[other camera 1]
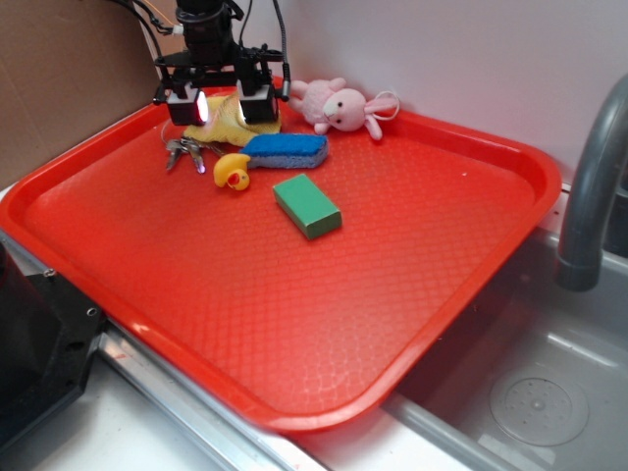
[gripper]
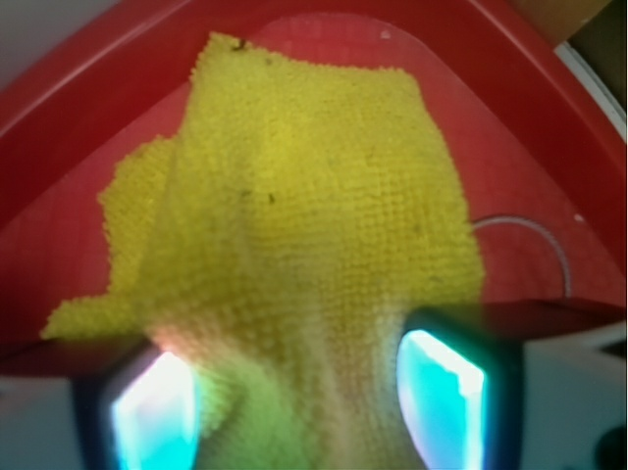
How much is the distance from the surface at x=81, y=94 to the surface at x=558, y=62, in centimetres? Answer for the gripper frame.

11.8 centimetres.

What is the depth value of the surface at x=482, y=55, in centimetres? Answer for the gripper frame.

8.4 centimetres.

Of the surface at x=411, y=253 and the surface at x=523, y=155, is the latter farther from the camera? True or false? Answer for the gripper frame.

True.

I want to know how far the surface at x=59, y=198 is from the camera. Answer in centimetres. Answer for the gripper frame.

7.9 centimetres.

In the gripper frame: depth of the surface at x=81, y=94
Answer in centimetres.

7.1 centimetres.

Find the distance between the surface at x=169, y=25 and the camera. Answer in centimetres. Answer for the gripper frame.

7.3 centimetres.

